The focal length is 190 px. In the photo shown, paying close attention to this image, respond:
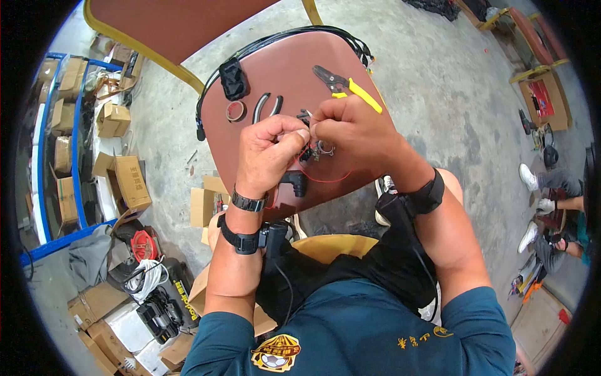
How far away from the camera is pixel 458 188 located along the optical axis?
26.5 cm

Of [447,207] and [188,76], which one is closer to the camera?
[447,207]

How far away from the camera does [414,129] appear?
73.0cm

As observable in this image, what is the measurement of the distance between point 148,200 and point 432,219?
1.499 m

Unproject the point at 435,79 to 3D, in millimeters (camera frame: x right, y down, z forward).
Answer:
(642, -550, 668)

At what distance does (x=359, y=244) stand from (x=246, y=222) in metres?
0.399

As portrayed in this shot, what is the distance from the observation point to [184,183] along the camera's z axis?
3.121 ft

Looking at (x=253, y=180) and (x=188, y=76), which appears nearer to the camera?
(x=253, y=180)

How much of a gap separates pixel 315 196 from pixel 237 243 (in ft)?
0.580

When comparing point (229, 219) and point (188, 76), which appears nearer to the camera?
point (229, 219)

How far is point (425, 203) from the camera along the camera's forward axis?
217 millimetres

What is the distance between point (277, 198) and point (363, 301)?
0.264 metres

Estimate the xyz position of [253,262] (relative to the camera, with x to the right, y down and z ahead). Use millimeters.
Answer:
(-86, 117, 294)

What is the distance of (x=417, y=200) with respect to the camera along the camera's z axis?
0.224 meters

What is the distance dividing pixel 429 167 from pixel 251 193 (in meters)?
0.237

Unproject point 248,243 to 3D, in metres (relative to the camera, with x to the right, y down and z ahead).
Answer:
(-0.086, 0.079, 0.275)

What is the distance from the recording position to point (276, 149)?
223 millimetres

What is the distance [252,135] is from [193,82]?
37.3 centimetres

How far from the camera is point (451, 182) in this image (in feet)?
0.884

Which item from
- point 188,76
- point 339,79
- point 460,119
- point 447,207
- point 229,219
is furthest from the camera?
point 460,119

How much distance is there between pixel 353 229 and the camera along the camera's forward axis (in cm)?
75.7

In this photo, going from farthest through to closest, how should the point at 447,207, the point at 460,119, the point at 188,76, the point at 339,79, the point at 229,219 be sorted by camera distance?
the point at 460,119, the point at 188,76, the point at 339,79, the point at 229,219, the point at 447,207

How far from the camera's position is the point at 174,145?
0.931 m
